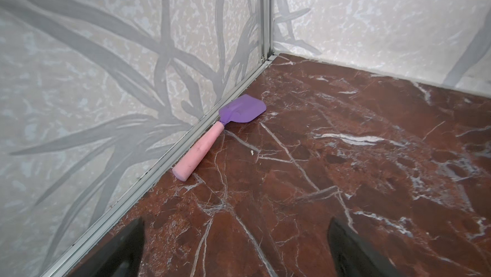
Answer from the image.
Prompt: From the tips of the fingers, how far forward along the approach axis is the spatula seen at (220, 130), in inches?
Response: 8.2 in

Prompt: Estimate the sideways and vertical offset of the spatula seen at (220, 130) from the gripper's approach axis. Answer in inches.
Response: left: 0.9 in; down: 2.4 in

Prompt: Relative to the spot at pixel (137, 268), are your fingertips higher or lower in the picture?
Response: higher

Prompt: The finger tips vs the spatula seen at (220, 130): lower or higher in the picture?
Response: lower

